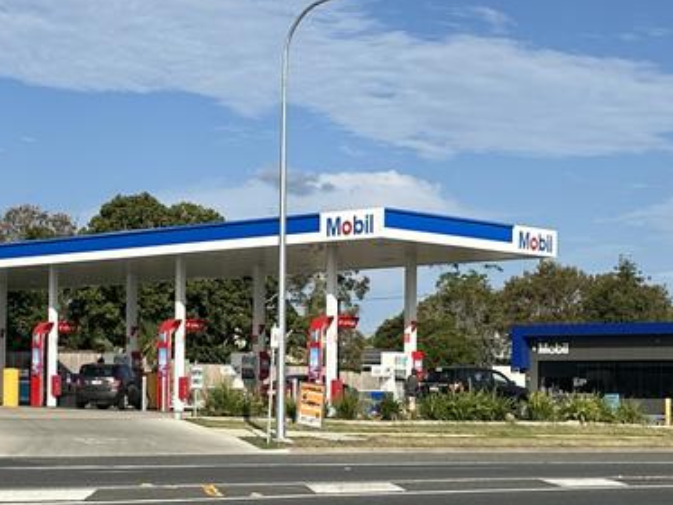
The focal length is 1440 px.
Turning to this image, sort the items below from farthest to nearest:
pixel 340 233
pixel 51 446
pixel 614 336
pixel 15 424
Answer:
pixel 614 336 → pixel 340 233 → pixel 15 424 → pixel 51 446

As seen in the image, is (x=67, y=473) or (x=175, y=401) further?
(x=175, y=401)

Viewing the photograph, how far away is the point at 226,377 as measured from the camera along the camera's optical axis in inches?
2073

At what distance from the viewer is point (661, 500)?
66.4ft

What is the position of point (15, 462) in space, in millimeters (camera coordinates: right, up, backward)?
(-5464, -3577, -24567)

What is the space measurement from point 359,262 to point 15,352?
26205 millimetres

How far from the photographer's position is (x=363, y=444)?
32215 mm

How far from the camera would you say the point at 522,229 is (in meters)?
43.3

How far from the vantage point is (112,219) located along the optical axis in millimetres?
79142

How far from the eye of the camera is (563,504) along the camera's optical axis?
19025mm

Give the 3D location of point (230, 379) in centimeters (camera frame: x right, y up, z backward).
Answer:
(-400, -478, -5428)

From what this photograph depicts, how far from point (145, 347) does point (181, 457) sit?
147 feet

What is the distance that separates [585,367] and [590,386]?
981mm

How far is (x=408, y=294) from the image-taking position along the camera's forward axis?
4522 centimetres

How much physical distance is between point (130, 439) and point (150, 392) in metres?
19.2

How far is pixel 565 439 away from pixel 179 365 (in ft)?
44.2

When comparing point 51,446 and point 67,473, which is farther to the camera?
point 51,446

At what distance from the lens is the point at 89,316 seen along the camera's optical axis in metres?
77.1

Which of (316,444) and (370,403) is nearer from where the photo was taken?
(316,444)

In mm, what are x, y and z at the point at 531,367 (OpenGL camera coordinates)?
(9651, -5677, -71484)

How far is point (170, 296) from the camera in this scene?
74.9m

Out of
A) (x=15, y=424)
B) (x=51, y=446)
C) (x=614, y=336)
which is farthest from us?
(x=614, y=336)

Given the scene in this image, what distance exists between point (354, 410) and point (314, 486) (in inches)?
798
